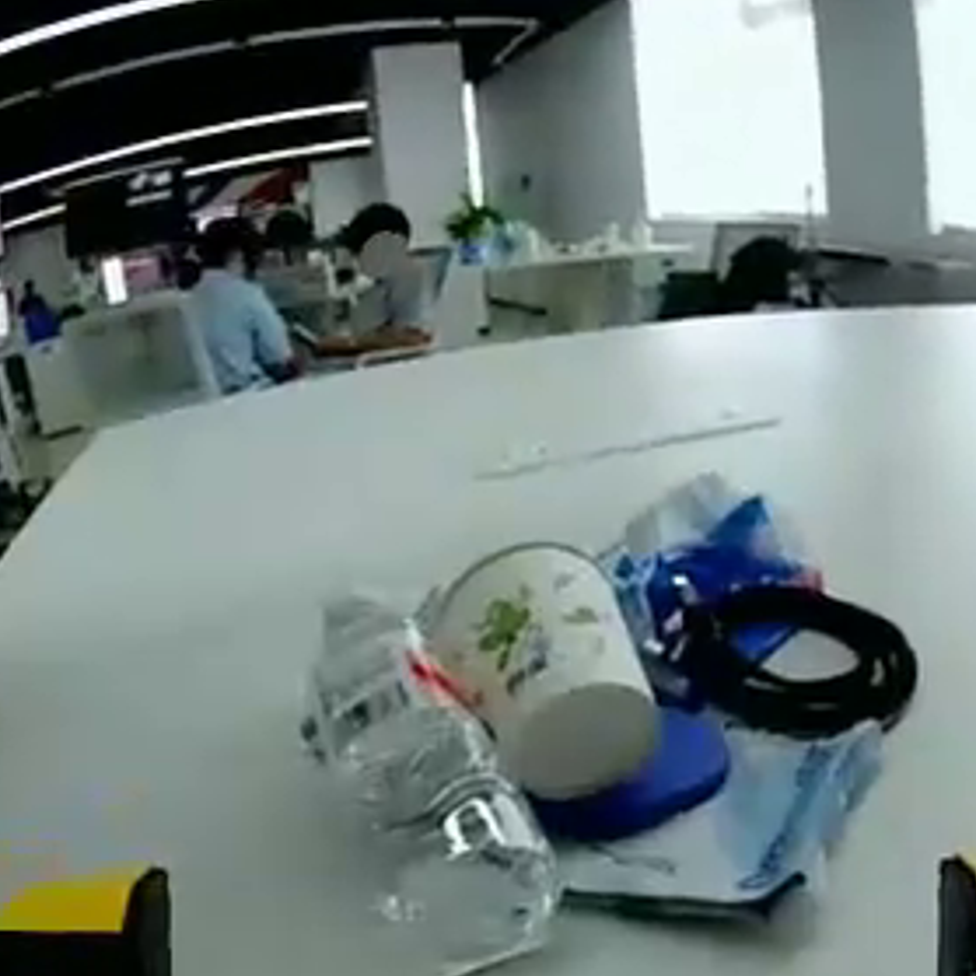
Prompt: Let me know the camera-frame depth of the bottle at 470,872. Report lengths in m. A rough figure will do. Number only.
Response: 0.21

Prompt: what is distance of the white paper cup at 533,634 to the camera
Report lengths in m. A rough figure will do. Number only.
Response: 0.25

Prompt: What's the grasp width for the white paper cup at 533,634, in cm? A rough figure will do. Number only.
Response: 6

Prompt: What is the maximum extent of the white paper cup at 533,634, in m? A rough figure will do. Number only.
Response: 0.10

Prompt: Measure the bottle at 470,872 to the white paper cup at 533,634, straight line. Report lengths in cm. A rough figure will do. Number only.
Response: 8

